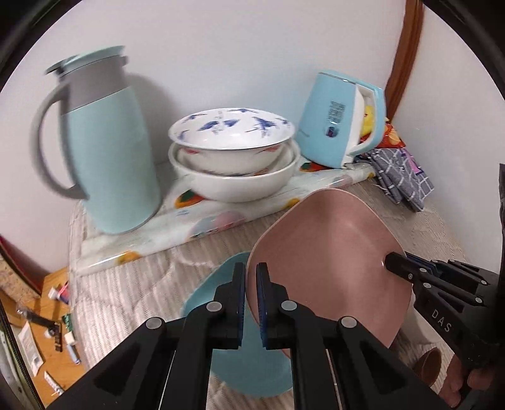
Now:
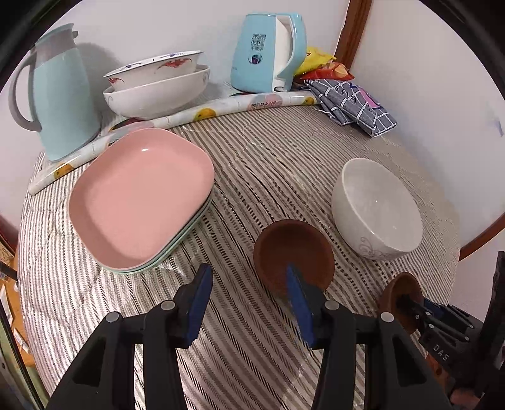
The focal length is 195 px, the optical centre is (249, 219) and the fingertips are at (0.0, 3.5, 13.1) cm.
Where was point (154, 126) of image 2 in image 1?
[243, 219]
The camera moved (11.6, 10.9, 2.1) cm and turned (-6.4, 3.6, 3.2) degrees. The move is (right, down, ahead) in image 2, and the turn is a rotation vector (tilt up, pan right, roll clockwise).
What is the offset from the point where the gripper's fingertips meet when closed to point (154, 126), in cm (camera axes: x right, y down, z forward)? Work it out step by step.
Same point in image 1: (243, 219)
Lens distortion: too large to triangulate
Depth by eye ≈ 23.7 cm
Right of the camera ≈ -14.0 cm
Down from the camera ≈ -13.7 cm
Offset = (right, down, depth) - fingertips = (-14.0, -13.7, 23.7) - (0.0, 3.5, 13.1) = (-14.0, -17.2, 10.6) cm
Would the fingertips close on that exact spot? no
